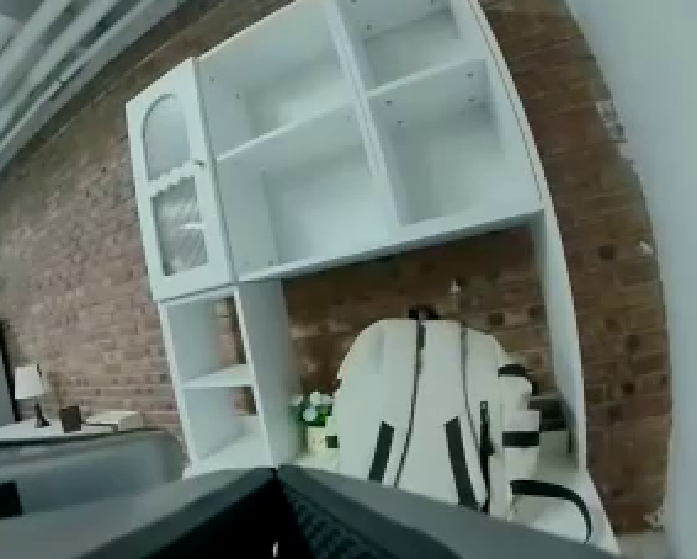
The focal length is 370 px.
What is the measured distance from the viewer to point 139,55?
1.416m

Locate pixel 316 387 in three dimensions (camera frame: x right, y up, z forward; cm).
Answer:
(-9.7, -34.8, 116.2)

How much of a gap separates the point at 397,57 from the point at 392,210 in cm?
53.5

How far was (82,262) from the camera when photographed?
1.581 m

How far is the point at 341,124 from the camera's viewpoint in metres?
0.869

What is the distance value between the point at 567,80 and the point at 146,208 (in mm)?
1230

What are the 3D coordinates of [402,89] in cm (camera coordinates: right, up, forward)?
(12.4, 40.4, 75.8)

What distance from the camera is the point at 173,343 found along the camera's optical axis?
0.977 metres

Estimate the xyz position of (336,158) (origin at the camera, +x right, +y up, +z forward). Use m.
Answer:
(-0.030, 0.346, 1.043)

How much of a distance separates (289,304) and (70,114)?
5.689 feet

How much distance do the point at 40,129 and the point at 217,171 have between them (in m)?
1.880

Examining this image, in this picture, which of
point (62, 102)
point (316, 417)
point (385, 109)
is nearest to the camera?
point (385, 109)

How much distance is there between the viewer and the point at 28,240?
179.8 cm

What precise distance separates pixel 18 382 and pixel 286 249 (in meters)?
1.853

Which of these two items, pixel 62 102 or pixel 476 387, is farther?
pixel 62 102

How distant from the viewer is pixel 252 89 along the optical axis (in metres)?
1.122

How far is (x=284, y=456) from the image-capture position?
92.9cm

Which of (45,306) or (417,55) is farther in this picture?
(45,306)

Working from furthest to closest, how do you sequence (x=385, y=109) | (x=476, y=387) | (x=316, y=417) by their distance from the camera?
(x=316, y=417)
(x=385, y=109)
(x=476, y=387)

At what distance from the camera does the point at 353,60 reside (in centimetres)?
76.6

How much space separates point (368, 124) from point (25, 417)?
2.829m

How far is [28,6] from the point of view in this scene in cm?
116.5

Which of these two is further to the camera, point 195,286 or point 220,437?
point 220,437
